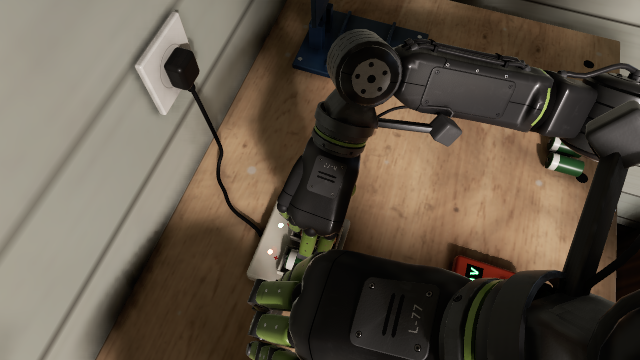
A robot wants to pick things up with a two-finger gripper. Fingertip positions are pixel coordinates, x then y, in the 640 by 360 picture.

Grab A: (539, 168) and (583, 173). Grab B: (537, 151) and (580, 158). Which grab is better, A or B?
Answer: A

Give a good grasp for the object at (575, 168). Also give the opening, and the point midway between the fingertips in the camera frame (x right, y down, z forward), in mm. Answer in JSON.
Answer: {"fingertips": [[539, 157], [583, 178]], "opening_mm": 68, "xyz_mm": [371, -19, 653]}

